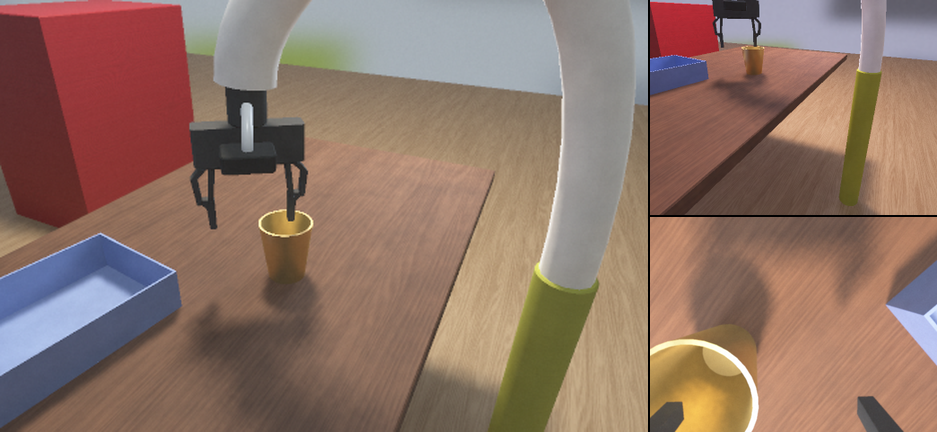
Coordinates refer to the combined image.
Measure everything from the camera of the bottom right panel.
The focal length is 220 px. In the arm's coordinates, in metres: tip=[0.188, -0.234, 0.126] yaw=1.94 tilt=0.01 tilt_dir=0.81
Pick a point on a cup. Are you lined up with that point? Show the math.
Cup: at (699, 386)
Spot straight below the gripper: (776, 351)
Offset right in the image ≈ -0.068 m
Offset up in the image ≈ -0.020 m
Image right, in the arm's axes = (cos(yaw), sin(yaw)) = (cos(1.94), sin(1.94)) = (-0.361, 0.933)
Image up, in the arm's axes = (-sin(yaw), cos(yaw)) = (-0.933, -0.361)
Move = offset right × image right + offset up × image up = -0.068 × (-0.361, 0.933) + (-0.020) × (-0.933, -0.361) = (0.043, -0.056) m
Goal = tip + move = (0.188, -0.234) + (0.043, -0.056) = (0.231, -0.290) m
Length of the move = √(0.043² + (-0.056)²) = 0.071 m
Lined up (within 0.02 m)? 0.071 ≥ 0.02, so no
